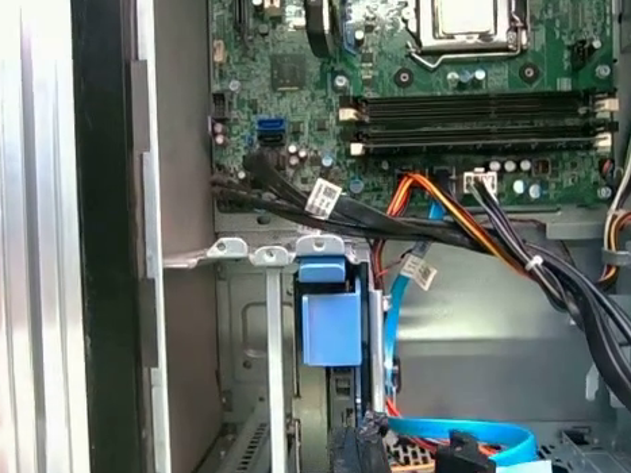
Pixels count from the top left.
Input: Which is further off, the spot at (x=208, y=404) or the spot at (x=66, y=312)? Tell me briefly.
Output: The spot at (x=66, y=312), by depth.
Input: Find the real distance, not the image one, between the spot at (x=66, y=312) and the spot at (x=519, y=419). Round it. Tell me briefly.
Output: About 31 cm.
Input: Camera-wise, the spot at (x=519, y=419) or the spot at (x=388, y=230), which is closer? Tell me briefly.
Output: the spot at (x=388, y=230)
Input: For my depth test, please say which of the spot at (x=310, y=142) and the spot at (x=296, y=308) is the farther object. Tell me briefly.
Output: Looks like the spot at (x=310, y=142).
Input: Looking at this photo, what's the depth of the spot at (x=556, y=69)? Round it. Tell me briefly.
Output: I'd estimate 32 cm.
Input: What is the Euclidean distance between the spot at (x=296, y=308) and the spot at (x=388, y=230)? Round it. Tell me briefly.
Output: It comes to 9 cm.
